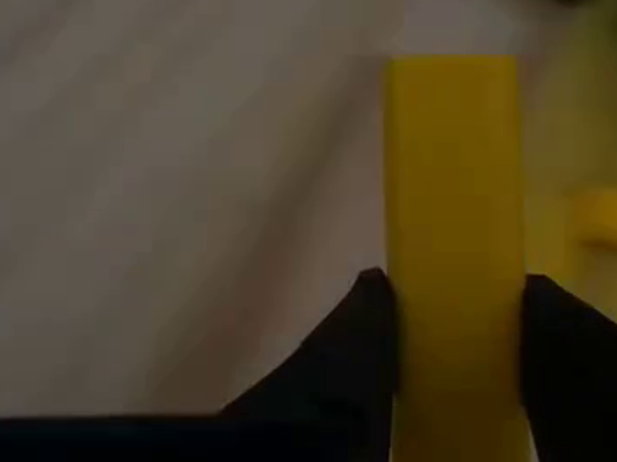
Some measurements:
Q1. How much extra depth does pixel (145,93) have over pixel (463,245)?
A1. 148 mm

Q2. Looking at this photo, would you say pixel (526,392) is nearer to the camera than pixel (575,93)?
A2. yep

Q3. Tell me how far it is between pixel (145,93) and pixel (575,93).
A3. 205 mm

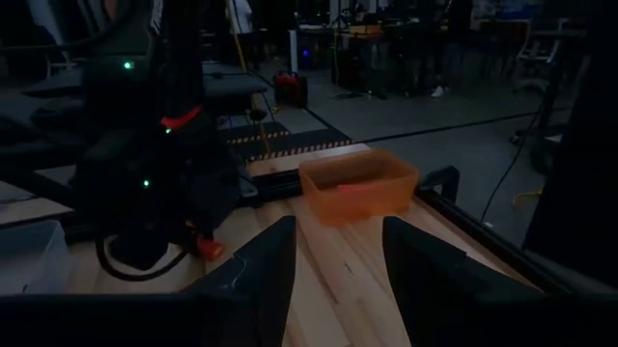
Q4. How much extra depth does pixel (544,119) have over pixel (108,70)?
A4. 2675 mm

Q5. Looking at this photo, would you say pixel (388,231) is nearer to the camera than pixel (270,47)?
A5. yep

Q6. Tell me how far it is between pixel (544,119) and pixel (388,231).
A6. 3650 mm

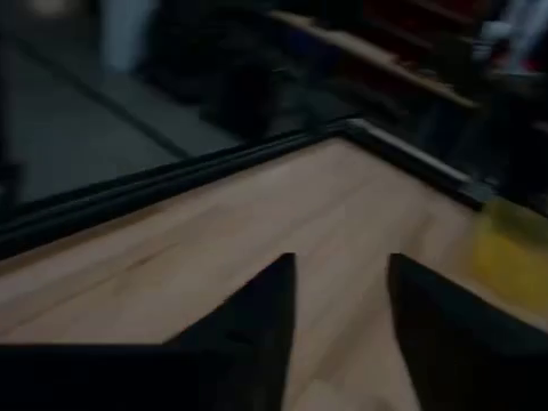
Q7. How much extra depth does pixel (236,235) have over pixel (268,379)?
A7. 355 mm

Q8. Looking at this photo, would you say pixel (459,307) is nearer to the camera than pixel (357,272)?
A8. yep

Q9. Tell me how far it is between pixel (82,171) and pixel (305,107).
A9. 2337 mm

